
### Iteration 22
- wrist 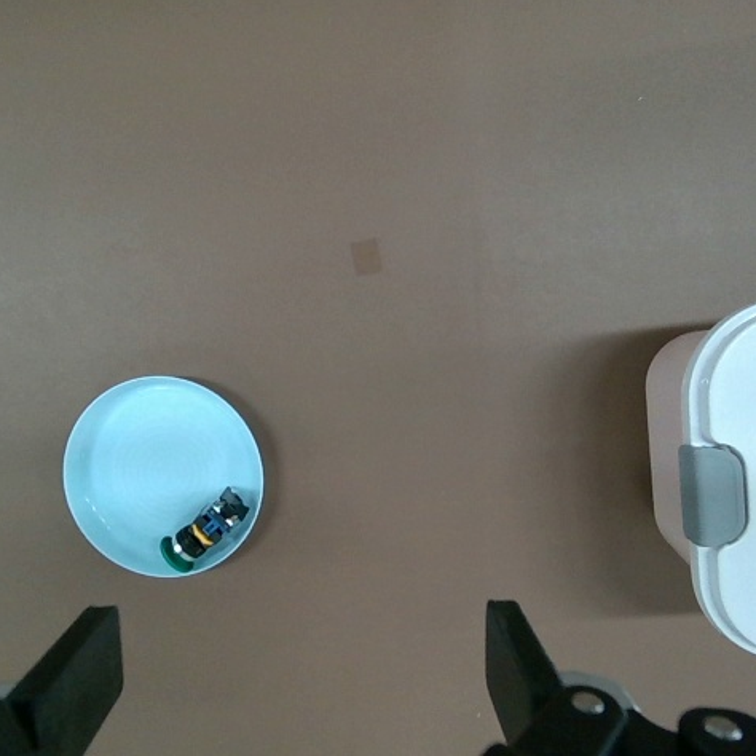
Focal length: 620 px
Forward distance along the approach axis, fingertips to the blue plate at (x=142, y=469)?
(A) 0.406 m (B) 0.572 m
(A)

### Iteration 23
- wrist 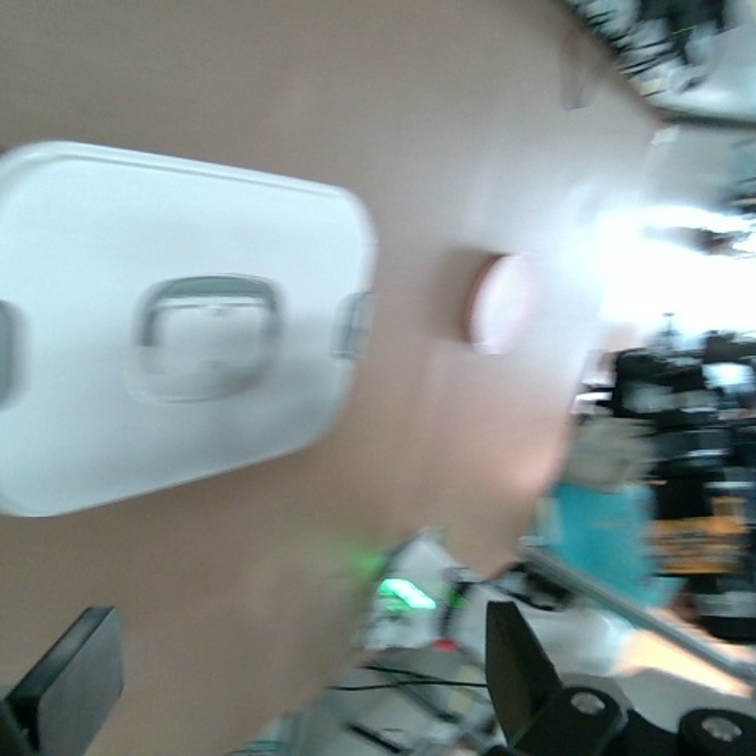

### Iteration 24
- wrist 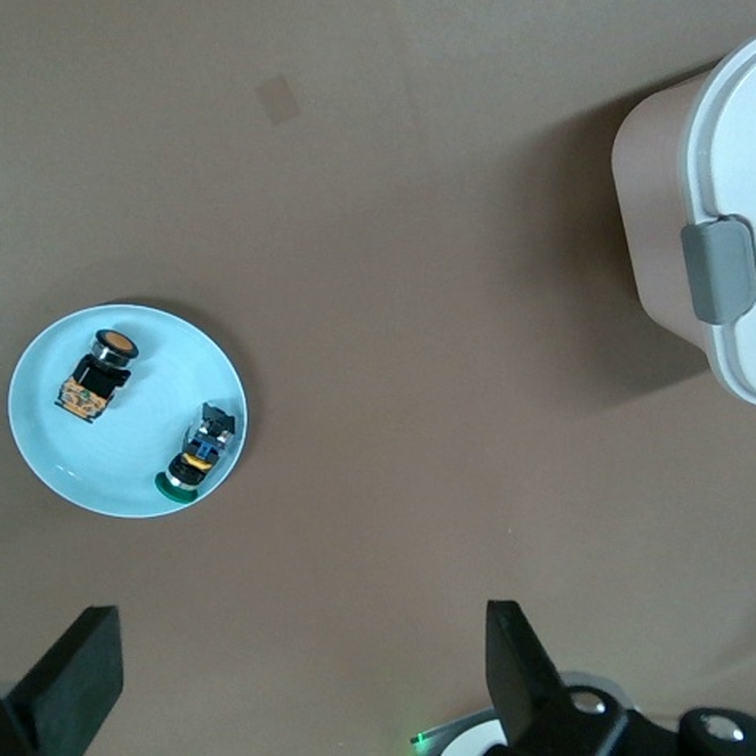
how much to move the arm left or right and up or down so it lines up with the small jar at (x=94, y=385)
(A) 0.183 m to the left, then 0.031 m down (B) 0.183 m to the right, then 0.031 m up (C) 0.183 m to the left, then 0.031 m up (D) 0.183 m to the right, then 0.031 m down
(C)

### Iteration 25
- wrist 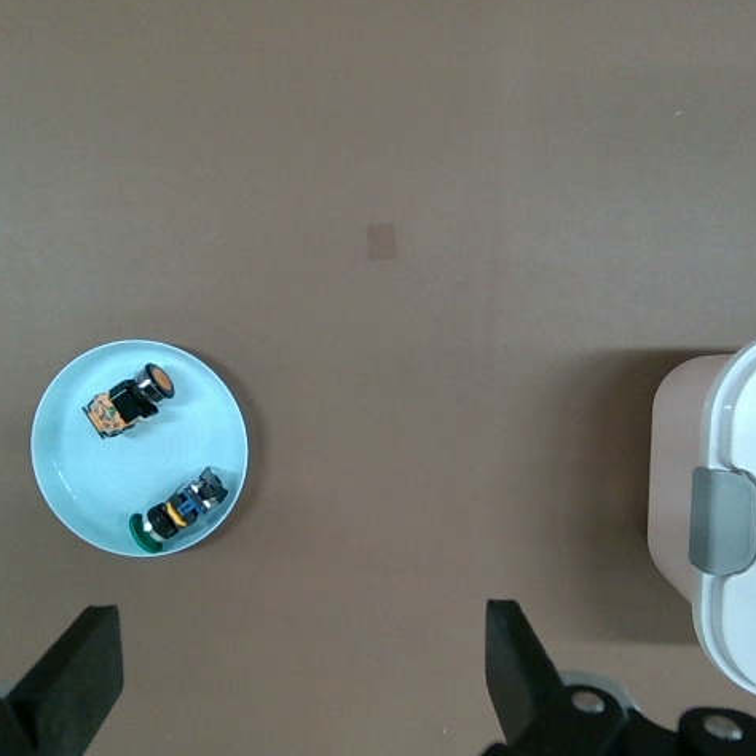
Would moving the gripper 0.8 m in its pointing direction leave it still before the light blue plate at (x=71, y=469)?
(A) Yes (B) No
(B)
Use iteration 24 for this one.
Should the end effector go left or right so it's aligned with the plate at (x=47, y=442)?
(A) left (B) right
(A)
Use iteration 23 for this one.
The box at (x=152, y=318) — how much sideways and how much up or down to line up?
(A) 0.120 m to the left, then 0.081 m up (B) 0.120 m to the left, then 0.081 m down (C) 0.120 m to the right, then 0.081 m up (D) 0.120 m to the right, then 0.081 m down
(A)
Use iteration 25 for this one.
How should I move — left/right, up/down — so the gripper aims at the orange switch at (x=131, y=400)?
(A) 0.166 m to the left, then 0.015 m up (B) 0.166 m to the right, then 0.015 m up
(A)
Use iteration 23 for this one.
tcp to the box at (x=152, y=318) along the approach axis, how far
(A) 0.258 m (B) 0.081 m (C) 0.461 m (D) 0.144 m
(A)
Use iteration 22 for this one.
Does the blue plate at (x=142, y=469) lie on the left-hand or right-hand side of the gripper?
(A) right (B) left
(B)
